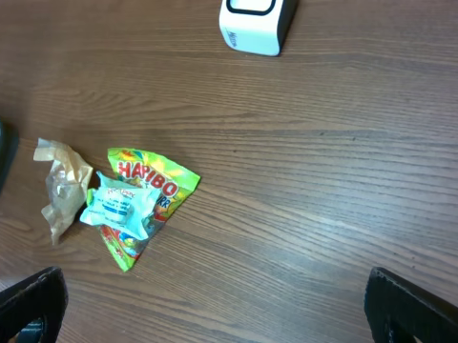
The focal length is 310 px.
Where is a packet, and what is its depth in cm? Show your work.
Position in the image: (119, 203)
Edges: (114, 228), (127, 184)
Size in the image = √((127 - 114)² + (228 - 184)²) = 46 px
Physical size ≈ 6.2 cm
Depth = focal length · physical size / size in the image = 310 · 6.2 / 46 = 41.8 cm
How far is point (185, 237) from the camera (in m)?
0.46
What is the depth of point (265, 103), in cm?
45.0
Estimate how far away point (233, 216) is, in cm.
43.4
